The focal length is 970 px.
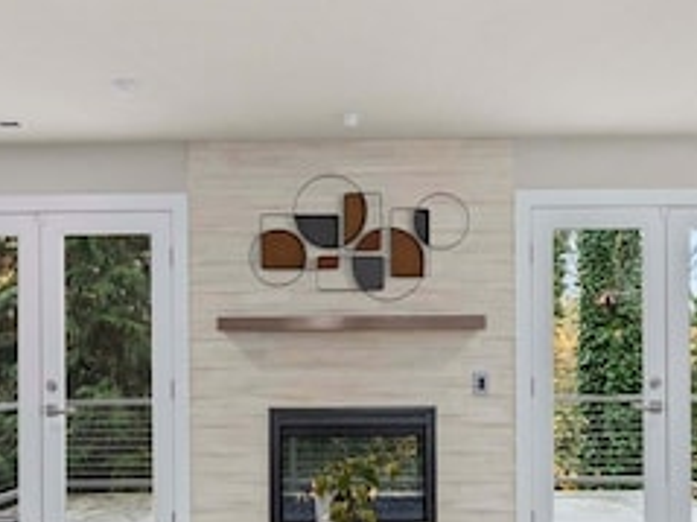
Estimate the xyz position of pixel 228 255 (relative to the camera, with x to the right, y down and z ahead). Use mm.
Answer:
(-688, -23, 5608)

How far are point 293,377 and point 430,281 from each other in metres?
0.96

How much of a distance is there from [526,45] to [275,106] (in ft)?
4.65

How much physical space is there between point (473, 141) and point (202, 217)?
5.31ft

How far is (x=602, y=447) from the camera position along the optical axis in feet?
18.2

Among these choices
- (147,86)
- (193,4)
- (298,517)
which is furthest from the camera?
(298,517)

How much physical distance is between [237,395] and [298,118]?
1614mm

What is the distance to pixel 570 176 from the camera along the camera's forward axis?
18.6 feet

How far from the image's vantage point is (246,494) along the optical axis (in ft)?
18.0

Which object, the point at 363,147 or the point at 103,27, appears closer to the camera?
the point at 103,27

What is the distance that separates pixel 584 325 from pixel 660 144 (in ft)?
3.68

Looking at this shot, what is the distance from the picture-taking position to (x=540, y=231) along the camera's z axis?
5.64 meters

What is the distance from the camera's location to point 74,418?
558cm

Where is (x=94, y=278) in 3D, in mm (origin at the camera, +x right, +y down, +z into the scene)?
(-1475, 112, 5656)

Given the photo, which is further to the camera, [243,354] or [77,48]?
[243,354]

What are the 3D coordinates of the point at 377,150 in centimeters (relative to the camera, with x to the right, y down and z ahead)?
(17, -62, 566)

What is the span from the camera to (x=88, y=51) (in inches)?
154

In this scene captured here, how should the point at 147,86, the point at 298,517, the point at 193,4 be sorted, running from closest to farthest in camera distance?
the point at 193,4 < the point at 147,86 < the point at 298,517

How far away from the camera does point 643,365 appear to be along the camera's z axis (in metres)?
5.55

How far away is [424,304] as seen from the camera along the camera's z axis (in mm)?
5566

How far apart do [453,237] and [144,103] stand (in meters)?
1.90

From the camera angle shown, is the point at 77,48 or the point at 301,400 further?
the point at 301,400

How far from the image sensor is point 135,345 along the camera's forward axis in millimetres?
5624
